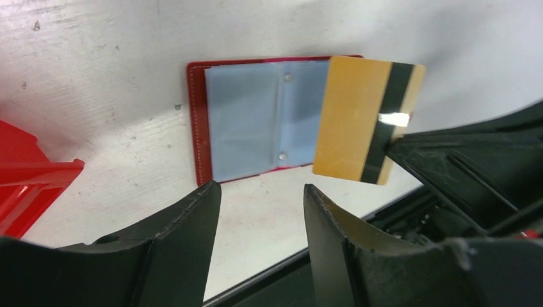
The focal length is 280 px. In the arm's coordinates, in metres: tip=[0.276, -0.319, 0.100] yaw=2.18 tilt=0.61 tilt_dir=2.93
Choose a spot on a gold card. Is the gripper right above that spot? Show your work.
Gold card: pixel (372, 86)
Going straight down, the gripper lands at: (216, 135)
Error right in the image: about 0.083 m
Error up in the image: about 0.043 m
Image right, in the arm's axes = (cos(yaw), sin(yaw)) = (cos(2.18), sin(2.18)) = (-0.572, 0.820)
Image up, in the arm's axes = (-sin(yaw), cos(yaw)) = (-0.820, -0.572)
Move = error right * image right + error up * image up = 0.083 * (-0.572, 0.820) + 0.043 * (-0.820, -0.572) = (-0.083, 0.043) m
Target = tip + move = (0.276, -0.319) + (-0.083, 0.043) = (0.193, -0.276) m
Length of the move = sqrt((-0.083)^2 + 0.043^2) = 0.093 m
Lined up (within 0.02 m)? 0.093 >= 0.02, so no
